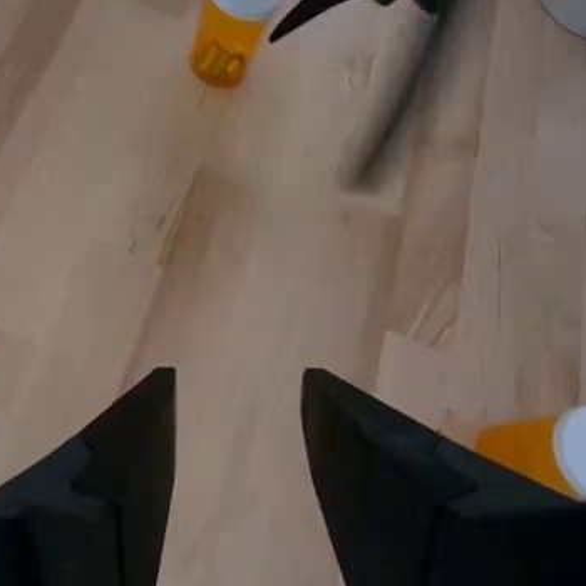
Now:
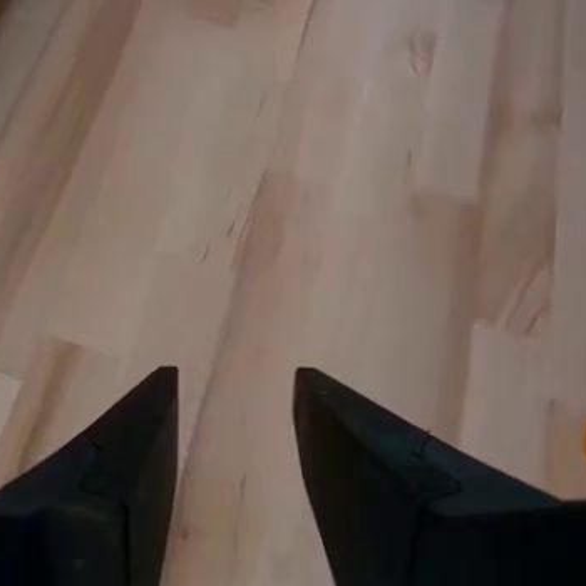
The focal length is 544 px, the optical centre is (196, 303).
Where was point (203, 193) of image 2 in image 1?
[137, 182]
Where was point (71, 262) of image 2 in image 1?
out of view
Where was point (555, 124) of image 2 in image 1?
[473, 152]
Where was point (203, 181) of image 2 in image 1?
[138, 171]
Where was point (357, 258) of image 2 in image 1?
[283, 261]
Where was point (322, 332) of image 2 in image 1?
[243, 331]
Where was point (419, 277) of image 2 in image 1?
[339, 284]
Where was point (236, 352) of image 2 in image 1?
[158, 345]
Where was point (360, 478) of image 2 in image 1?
on the gripper
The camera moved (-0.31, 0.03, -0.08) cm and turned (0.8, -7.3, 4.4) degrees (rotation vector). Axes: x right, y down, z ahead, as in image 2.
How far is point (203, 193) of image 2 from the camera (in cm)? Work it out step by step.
In image 1: (137, 182)
Lens distortion: small
With the camera's turn undone = (137, 182) rotated by (-0.8, 7.3, -4.4) degrees = (198, 193)
Shift in x = 198 - 203 = -5 px, too small to triangulate
Estimated depth ~ 32.8 cm
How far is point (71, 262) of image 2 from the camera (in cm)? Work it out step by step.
In image 1: out of view, so can't triangulate
Estimated depth ~ 30.7 cm
